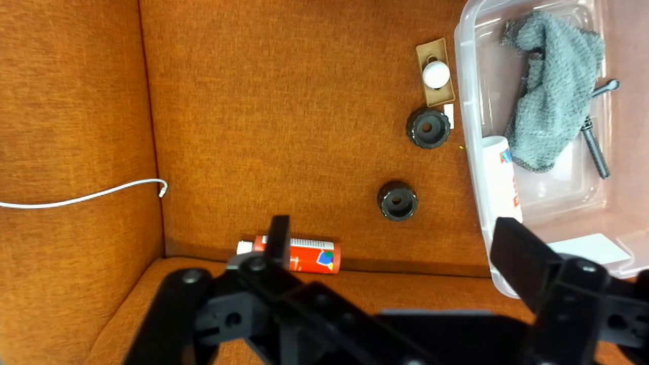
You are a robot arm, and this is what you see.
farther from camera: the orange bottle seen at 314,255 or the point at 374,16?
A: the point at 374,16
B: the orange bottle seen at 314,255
B
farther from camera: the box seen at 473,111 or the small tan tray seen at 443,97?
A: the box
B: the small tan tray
B
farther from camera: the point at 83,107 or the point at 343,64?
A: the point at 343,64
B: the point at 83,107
A
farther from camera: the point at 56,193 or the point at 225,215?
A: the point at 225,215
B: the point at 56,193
A
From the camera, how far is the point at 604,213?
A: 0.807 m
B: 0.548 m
B
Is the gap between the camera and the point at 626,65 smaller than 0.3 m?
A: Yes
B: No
B
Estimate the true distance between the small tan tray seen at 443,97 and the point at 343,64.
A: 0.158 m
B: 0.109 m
A
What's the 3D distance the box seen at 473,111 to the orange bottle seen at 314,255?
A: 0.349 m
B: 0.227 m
A
